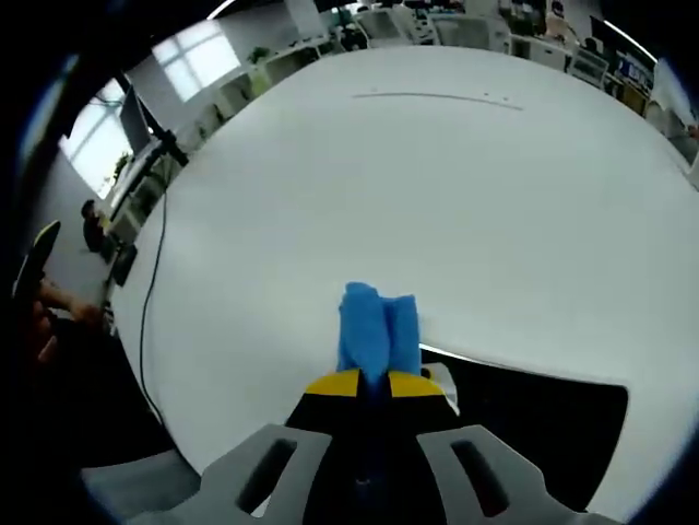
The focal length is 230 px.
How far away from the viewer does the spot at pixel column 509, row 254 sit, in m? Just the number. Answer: 0.146
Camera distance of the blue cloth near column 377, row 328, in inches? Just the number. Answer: 4.3
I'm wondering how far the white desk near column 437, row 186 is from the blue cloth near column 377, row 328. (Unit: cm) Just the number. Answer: 14.4
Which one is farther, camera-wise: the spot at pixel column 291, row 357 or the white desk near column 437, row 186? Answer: white desk near column 437, row 186
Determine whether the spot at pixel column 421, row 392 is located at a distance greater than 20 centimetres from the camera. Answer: No.
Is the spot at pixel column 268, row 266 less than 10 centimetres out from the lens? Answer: No.
